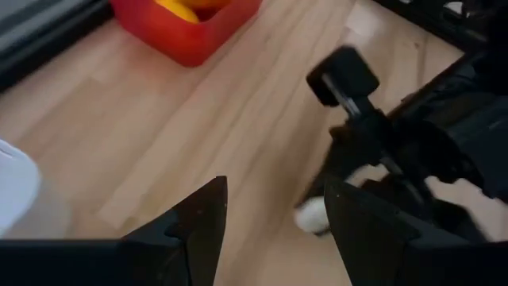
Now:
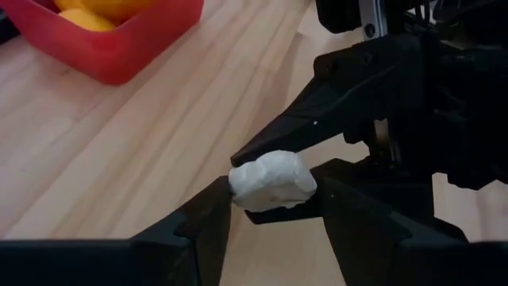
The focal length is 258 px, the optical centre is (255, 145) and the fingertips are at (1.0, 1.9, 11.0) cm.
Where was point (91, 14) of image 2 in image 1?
[181, 5]
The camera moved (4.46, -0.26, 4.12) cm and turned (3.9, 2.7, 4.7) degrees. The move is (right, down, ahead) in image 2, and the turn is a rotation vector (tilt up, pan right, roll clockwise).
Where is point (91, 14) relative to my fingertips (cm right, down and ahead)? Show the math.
In image 1: (181, 5)
Lens distortion: small
With the camera's turn undone = (181, 5) rotated by (-3.9, -2.7, -4.7) degrees = (160, 32)
Shift in x = 160 - 91 = 69 px
Pixels from centre = 160 - 255 = -95 px
Depth = (focal length * move right - pixels from centre * move ahead) / shift = (258 * 4.46 - (-95) * 4.12) / 69 = (1150.68 - (-391.4)) / 69 = 1542.08 / 69 = 22.3 cm
Right of the camera: about -14.4 cm
Down from the camera: about -11.5 cm
Offset = (right, down, depth) - fingertips = (-14.4, -11.5, 22.3) - (1.0, 1.9, 11.0) = (-15.4, -13.4, 11.3) cm
Between the fingers? no
